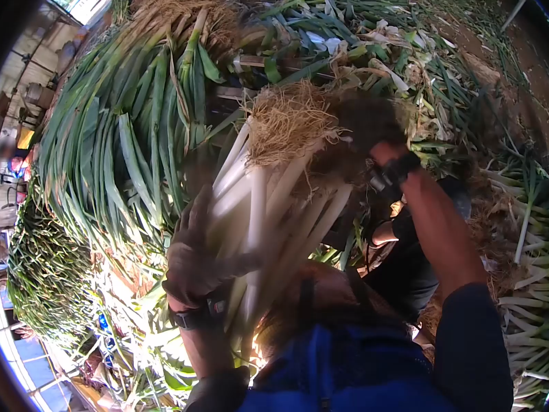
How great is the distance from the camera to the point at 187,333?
24.8cm

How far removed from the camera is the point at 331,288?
1.439 ft

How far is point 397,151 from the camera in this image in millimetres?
242

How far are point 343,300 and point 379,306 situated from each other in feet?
0.262

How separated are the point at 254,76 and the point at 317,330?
2.905ft

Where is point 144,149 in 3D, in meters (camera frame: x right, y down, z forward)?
(-0.364, -0.156, 0.487)

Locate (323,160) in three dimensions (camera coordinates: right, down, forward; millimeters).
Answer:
(70, -67, 295)

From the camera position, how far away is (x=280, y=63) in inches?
23.26

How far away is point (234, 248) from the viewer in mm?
304

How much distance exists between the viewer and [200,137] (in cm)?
57.9

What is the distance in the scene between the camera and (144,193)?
49.1 centimetres

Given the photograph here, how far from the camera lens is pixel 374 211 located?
70.0cm

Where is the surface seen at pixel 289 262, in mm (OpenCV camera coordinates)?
(24, 93, 339)

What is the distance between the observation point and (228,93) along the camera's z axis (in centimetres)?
60.8

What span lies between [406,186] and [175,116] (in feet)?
1.886
